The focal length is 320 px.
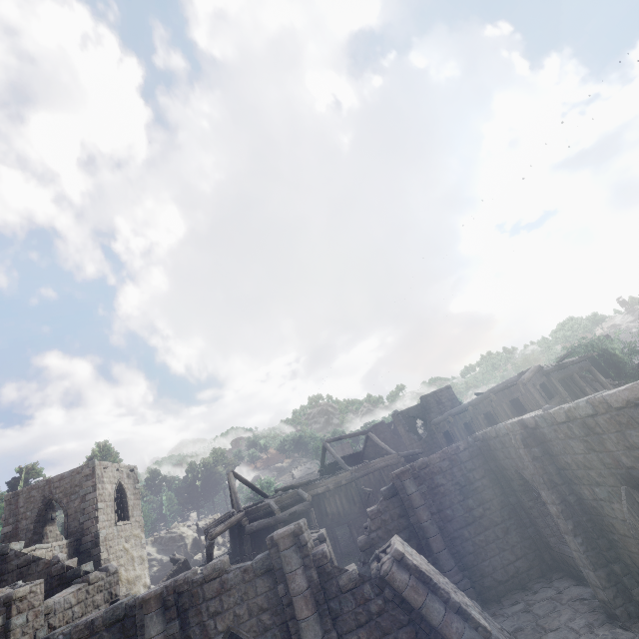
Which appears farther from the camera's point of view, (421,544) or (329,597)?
(421,544)

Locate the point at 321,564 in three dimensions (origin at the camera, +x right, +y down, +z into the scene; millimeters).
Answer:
(84, 8223, 10719)

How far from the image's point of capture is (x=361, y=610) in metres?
10.2

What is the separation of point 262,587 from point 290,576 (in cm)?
119

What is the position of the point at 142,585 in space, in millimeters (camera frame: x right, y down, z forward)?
(-13096, 19662, 23609)

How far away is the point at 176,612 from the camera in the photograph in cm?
1035

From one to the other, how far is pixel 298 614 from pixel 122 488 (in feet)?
72.8

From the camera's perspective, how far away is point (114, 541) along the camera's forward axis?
22344mm

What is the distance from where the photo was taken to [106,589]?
14.9 metres

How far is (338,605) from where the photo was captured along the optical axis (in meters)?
10.3

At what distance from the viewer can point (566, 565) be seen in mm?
13070

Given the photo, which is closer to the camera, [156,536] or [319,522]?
[319,522]

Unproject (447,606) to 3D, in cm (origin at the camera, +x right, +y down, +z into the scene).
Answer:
(394, 882, 982)

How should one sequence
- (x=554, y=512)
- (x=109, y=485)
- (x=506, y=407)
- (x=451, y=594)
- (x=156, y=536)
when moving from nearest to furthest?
(x=451, y=594)
(x=554, y=512)
(x=506, y=407)
(x=109, y=485)
(x=156, y=536)

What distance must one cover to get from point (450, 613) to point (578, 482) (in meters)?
5.78

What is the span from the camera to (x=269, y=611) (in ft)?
33.9

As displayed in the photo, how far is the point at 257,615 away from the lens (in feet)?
33.8

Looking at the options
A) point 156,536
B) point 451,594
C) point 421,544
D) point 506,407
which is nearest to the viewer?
point 451,594

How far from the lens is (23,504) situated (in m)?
22.0

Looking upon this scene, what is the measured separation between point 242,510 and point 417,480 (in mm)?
14540

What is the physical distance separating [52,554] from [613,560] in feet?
88.9

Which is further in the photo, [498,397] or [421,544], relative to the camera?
[498,397]

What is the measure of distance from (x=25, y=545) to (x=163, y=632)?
18.6 meters
